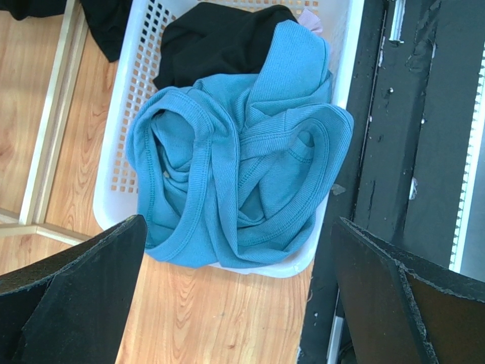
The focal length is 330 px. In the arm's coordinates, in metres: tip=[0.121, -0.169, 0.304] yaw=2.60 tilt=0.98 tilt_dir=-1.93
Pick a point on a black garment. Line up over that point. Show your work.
Black garment: pixel (215, 38)
Going straight down, the gripper lands at: (287, 218)
Gap right in the image ≈ -0.071 m
Gap up in the image ≈ 0.186 m
Image right, in the arm's axes = (cos(yaw), sin(yaw)) = (cos(2.60), sin(2.60)) = (-0.857, 0.516)
Image up, in the arm's axes = (-sin(yaw), cos(yaw)) = (-0.516, -0.857)
Move = gap right × image right + gap up × image up = -0.071 × (-0.857, 0.516) + 0.186 × (-0.516, -0.857) = (-0.035, -0.196) m
Goal = tip + move = (0.121, -0.169) + (-0.035, -0.196) = (0.086, -0.365) m
Length of the move = √((-0.035)² + (-0.196)²) = 0.199 m
Lined up to begin with (within 0.02 m)? 0.199 ≥ 0.02, so no
